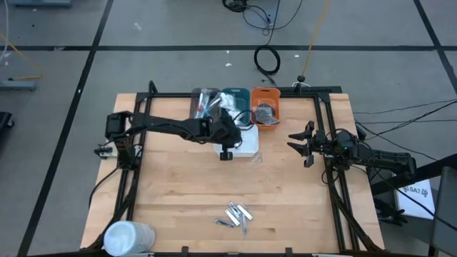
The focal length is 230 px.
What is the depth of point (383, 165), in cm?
89.2
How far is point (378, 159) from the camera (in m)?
0.846
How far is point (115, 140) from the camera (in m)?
0.700
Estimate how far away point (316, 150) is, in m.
0.857
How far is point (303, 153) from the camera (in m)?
0.858
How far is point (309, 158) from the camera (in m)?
0.815
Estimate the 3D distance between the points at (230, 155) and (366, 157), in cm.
51.2
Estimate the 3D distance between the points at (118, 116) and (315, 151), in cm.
70.3
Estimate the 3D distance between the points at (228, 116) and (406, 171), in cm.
71.2
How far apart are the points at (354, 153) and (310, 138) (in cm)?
17.0
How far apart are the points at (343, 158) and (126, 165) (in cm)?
86.1
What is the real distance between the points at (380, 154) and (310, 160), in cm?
28.3
